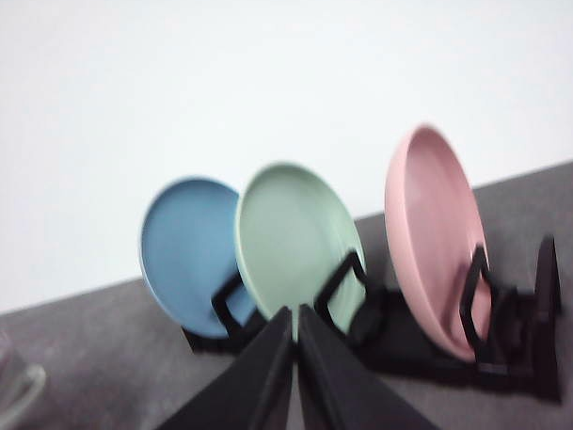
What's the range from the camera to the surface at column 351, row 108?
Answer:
~0.702 m
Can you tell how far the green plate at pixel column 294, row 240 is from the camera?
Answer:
~0.476 m
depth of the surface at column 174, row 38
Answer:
~0.689 m
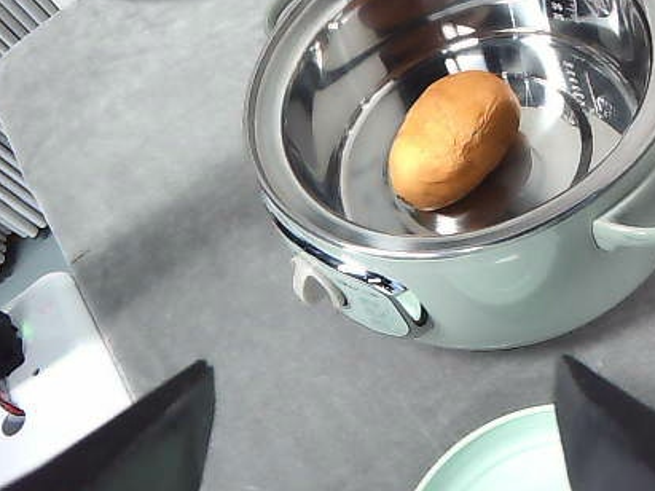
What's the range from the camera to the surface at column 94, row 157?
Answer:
~0.668 m
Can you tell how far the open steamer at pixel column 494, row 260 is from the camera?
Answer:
~0.328 m
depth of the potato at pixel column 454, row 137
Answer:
~0.395 m
